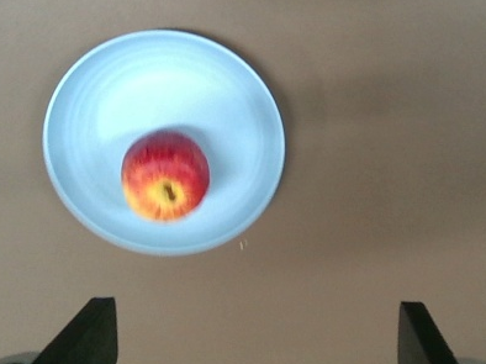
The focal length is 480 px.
Which half of the photo, right or left, would you crop off to get rid of the apple?
Answer: Left
For the sentence 'the light blue plate near (x=143, y=82) is ___ than the apple', which word would give a wrong statement, smaller or bigger?
Answer: Smaller
To move the apple toward the frame edge it is already nearest, should the wrist yaw right or left?
Answer: Right
